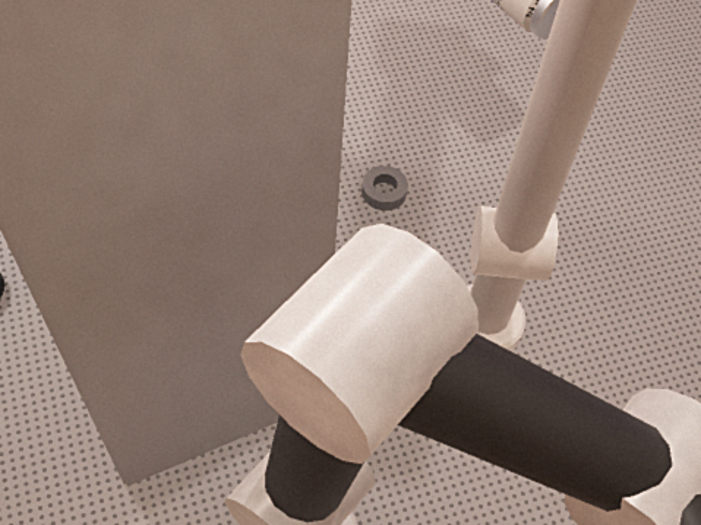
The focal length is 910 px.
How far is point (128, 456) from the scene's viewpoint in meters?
0.919

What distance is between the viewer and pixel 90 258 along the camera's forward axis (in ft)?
2.099

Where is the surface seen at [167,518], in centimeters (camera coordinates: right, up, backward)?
(-19.3, -27.0, -95.9)

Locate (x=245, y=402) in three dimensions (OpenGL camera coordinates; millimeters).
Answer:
(-109, -146, -944)

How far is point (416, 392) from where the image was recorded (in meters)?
0.485

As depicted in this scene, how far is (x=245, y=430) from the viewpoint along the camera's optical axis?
3.285ft

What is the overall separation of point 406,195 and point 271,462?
1.870 feet

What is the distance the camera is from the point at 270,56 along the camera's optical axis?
56.4cm

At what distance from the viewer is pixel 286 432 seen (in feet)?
1.988

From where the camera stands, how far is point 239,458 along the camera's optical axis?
999mm

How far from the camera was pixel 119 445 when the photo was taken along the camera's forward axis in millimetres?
889

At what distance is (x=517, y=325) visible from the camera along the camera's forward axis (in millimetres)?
1070

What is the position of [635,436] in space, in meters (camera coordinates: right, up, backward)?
(0.192, -0.117, -0.599)
